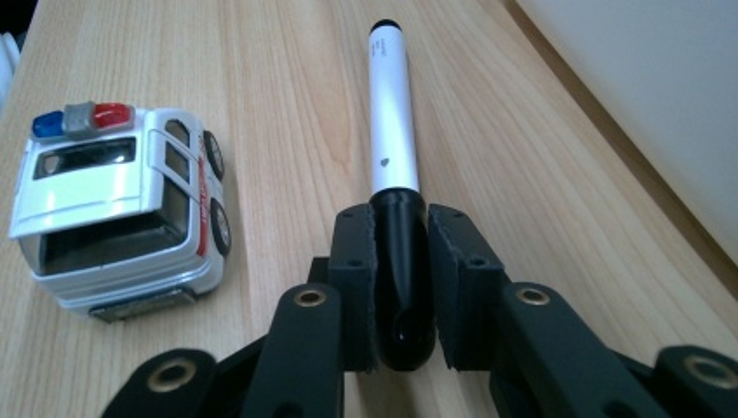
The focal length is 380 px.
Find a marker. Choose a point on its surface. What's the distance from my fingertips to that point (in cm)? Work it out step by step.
Where the fingertips would meet: at (398, 231), depth ≈ 11.2 cm
Marker: at (392, 122), depth ≈ 11.6 cm
Ahead = object depth - fingertip depth = 11.6 - 11.2 = 0.4 cm
Right of the fingertips ≈ -0.1 cm
Down from the fingertips ≈ -3.3 cm
Straight-line distance = √(ahead² + right² + down²) = √(0.4² + (-0.1)² + (-3.3)²) = 3.3 cm
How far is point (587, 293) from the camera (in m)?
0.111
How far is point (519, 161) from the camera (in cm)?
13.6
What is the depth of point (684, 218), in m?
0.125
